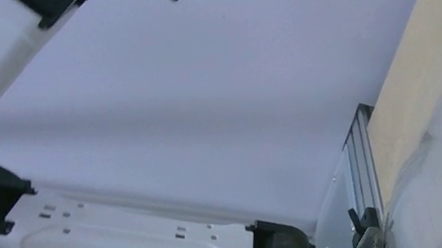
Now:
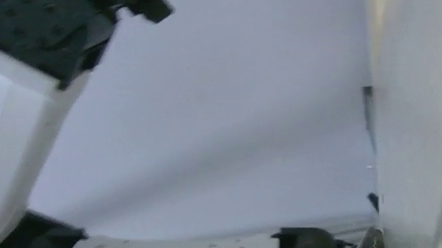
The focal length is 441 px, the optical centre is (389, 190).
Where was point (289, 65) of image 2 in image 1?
[301, 56]
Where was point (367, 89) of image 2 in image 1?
[365, 108]
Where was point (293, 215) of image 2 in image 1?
[234, 200]
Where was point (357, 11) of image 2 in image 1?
[386, 34]
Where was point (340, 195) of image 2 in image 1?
[289, 197]
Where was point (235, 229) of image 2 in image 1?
[165, 195]
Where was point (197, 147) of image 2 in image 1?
[167, 99]
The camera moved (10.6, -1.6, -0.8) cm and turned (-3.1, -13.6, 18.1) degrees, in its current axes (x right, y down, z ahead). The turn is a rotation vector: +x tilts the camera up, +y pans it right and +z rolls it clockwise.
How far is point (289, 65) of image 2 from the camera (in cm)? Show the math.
Same point in image 1: (301, 56)
Lens distortion: small
Without the rotation = (301, 56) rotated by (3.1, 13.6, -18.1) degrees = (364, 52)
Shift in x = 364 - 289 = 75 px
Pixels from centre = 364 - 389 = -25 px
Depth = (focal length * move right - pixels from centre * move ahead) / shift = (441 * 10.6 - (-25) * (-0.8)) / 75 = (4674.6 - 20) / 75 = 4654.6 / 75 = 62.1 cm
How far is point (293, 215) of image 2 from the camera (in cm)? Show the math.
Same point in image 1: (234, 200)
Lens distortion: small
Without the rotation = (234, 200) rotated by (3.1, 13.6, -18.1) degrees = (349, 206)
Shift in x = 349 - 293 = 56 px
Pixels from centre = 349 - 389 = -40 px
Depth = (focal length * move right - pixels from centre * move ahead) / shift = (441 * 10.6 - (-40) * (-0.8)) / 56 = (4674.6 - 32) / 56 = 4642.6 / 56 = 82.9 cm
